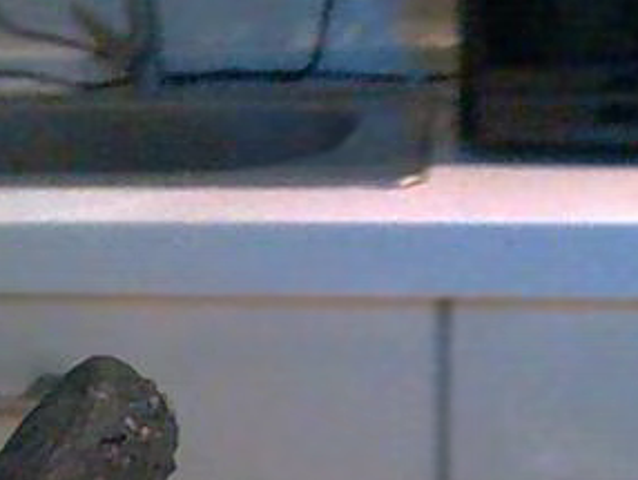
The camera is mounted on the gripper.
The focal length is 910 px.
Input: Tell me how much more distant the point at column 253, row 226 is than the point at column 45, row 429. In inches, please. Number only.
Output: 12.7
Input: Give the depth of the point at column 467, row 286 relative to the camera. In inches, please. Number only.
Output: 15.8
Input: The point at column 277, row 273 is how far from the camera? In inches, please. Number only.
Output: 16.1
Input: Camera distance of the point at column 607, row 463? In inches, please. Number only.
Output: 16.6
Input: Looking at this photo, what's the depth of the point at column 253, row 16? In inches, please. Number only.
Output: 34.1
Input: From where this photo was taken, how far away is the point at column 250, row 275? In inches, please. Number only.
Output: 16.2
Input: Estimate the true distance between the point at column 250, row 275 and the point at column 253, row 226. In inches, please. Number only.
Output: 0.9
